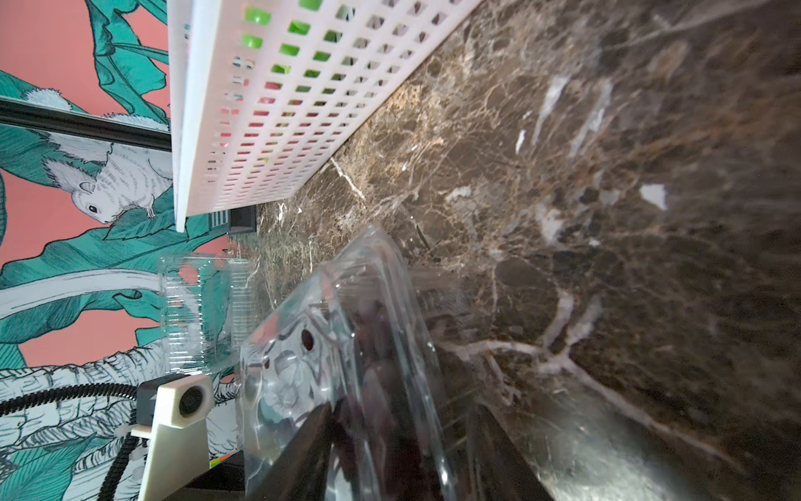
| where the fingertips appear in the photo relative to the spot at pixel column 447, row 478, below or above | Above |
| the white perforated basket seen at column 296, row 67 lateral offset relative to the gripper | Left by 4.3 centimetres |
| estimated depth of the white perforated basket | 11.7 centimetres |
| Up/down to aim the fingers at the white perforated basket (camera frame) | Up |
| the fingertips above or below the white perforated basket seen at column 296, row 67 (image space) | Below |
